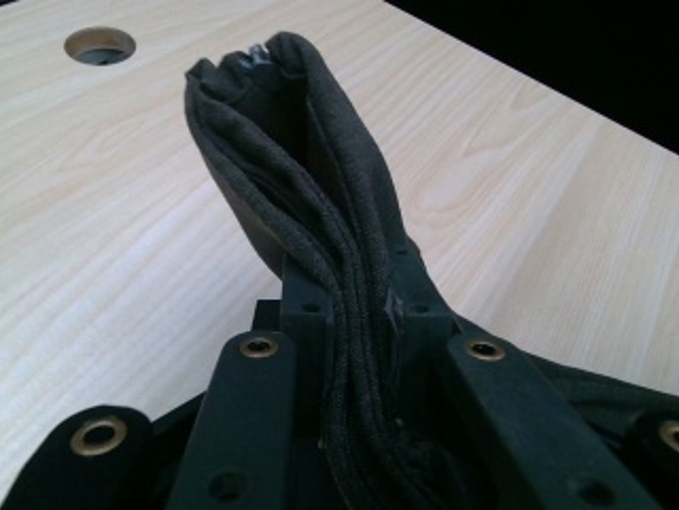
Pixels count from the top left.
Question: What's the camera's distance to the spot at (465, 249)?
a: 0.147 m b: 0.076 m c: 0.284 m
Answer: c

Question: Who is nearer to the camera, the spot at (501, 207) or the spot at (372, 355)?
a: the spot at (372, 355) b: the spot at (501, 207)
Answer: a

Question: How far is the spot at (599, 283) from me, looking through this camera?
a: 0.553 m b: 0.291 m
Answer: b

